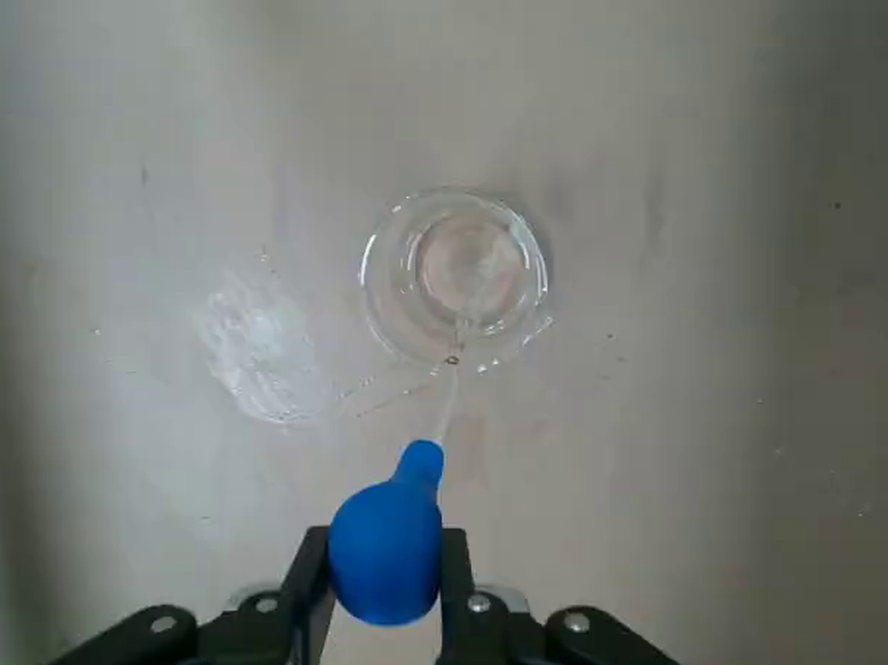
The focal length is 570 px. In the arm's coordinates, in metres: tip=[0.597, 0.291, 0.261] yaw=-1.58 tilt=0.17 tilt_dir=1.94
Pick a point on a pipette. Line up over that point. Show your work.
Pipette: pixel (386, 555)
Where the gripper would land: (389, 553)
Offset right in the image ≈ 0.005 m
Offset up in the image ≈ 0.012 m
Image right, in the arm's axes = (cos(yaw), sin(yaw)) = (cos(-1.58), sin(-1.58)) = (-0.009, -1.000)
Image up, in the arm's axes = (-sin(yaw), cos(yaw)) = (1.000, -0.009)
Move = offset right × image right + offset up × image up = 0.005 × (-0.009, -1.000) + 0.012 × (1.000, -0.009) = (0.012, -0.005) m
New position = tip + move = (0.597, 0.291) + (0.012, -0.005) = (0.609, 0.286) m
Distance to move = √(0.012² + (-0.005)²) = 0.013 m
Lined up already (within 0.02 m)? 0.013 < 0.02, so yes
